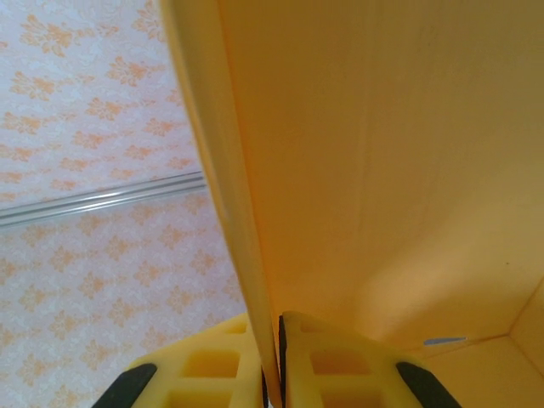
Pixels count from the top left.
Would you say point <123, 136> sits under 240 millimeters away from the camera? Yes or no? No.
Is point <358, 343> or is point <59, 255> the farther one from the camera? point <59, 255>
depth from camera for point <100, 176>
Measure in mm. 697
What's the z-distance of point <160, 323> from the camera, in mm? 693
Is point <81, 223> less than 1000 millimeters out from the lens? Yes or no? Yes.
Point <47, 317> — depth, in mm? 691
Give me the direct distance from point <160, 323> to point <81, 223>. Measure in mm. 299
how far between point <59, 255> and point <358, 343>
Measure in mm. 836
